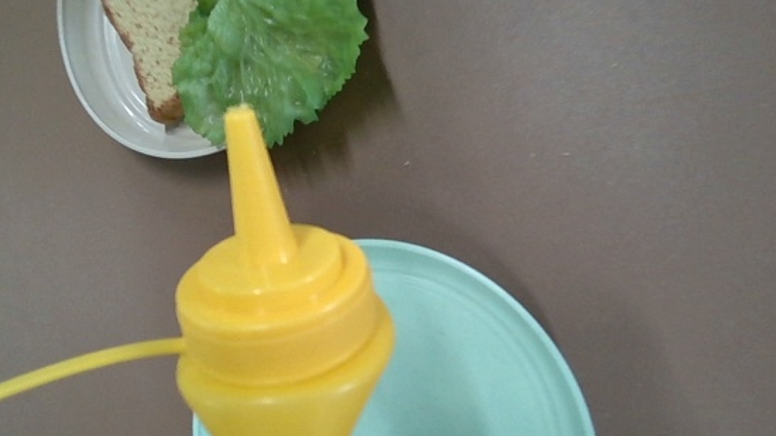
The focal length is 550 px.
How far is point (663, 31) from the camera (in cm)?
23.2
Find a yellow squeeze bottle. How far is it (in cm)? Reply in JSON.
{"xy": [285, 321], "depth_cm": 9.0}
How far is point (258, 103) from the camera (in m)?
0.27
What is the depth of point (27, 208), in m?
0.38
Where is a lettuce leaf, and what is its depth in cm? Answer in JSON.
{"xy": [273, 38], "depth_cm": 25.8}
